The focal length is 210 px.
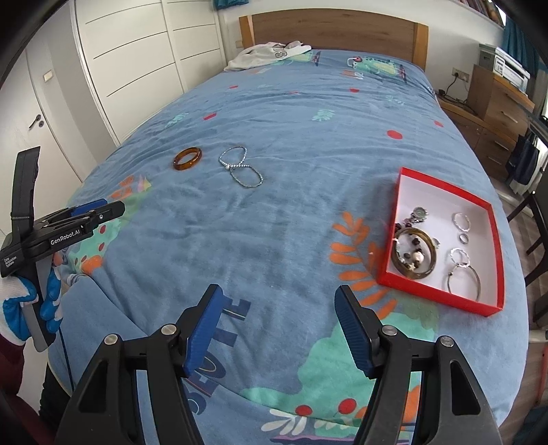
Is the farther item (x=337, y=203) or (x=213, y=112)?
(x=213, y=112)

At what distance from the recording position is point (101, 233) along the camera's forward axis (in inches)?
14.22

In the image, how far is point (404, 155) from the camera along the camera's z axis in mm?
377

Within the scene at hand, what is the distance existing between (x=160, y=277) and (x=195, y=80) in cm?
179.4

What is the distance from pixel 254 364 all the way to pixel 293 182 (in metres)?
0.277

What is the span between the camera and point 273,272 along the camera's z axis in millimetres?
262

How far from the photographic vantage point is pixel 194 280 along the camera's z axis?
27.1 centimetres

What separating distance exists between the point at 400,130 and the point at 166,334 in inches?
24.67

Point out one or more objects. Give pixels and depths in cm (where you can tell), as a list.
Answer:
- silver chain [240,167]
- amber bangle [187,158]
- red box [445,187]: 27.6 cm
- wooden dresser [497,99]

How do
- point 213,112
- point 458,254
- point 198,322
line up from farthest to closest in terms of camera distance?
point 213,112, point 458,254, point 198,322

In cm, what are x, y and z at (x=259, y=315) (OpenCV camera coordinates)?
(-2.3, 9.6, 23.6)

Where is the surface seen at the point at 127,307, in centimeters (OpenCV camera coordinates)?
(-23.9, 11.7, 25.5)

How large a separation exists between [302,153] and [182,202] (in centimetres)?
25.1

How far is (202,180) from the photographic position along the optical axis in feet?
1.276

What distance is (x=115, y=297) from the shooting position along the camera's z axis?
266 mm

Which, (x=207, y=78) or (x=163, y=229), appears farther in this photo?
(x=207, y=78)

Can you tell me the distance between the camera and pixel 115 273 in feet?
0.945

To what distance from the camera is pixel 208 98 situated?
0.742m
